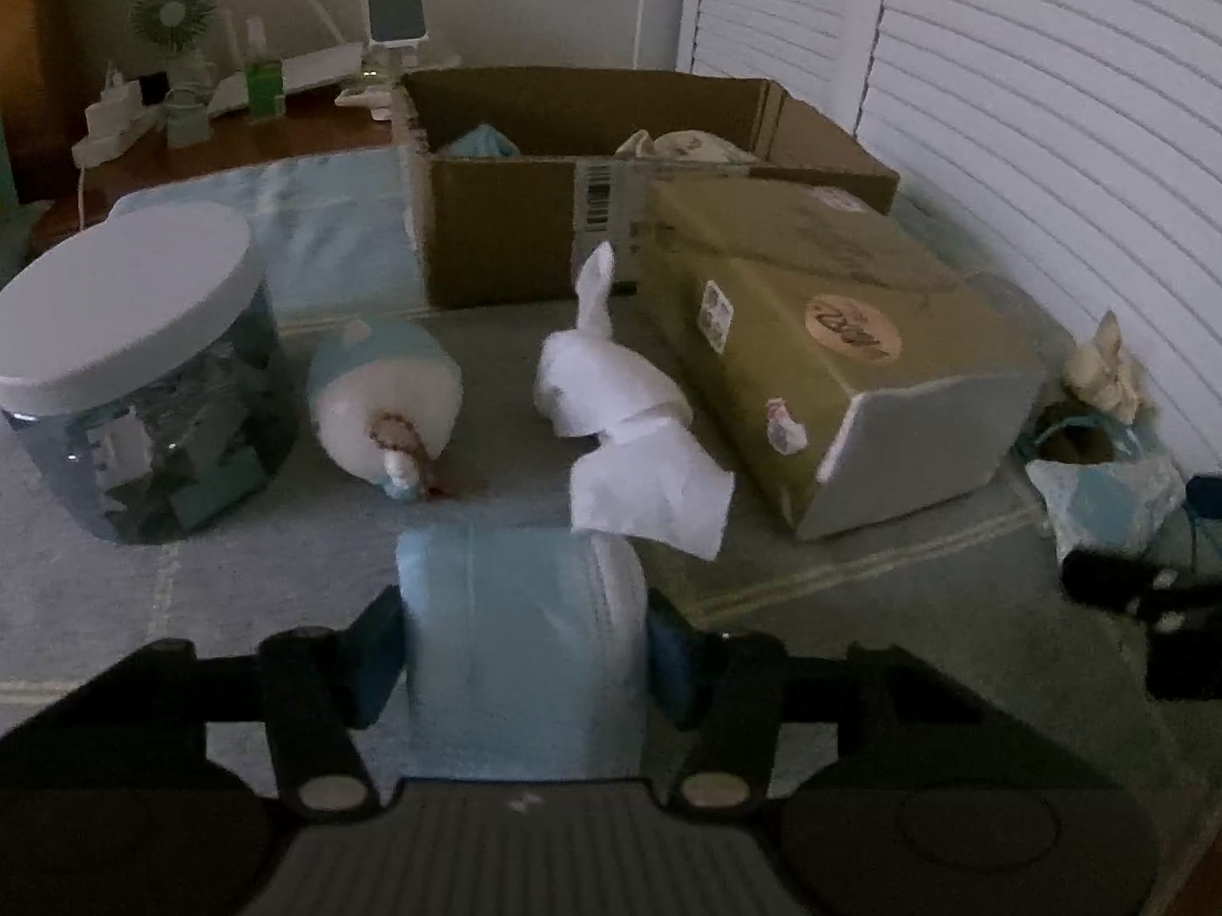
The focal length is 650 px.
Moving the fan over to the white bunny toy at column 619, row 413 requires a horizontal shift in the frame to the right.
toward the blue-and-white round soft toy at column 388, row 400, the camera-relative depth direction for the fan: closer
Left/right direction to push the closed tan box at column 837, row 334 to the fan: left.
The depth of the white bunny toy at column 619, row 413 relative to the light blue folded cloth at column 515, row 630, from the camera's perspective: farther.
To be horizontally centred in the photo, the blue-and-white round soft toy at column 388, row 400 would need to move right.
